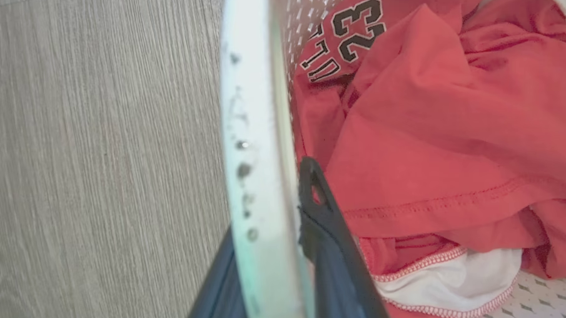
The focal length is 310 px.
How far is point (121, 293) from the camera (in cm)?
23.1
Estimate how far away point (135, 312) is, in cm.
23.2
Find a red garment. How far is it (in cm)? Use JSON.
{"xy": [495, 130], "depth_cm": 13.5}
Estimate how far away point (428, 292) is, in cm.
16.5
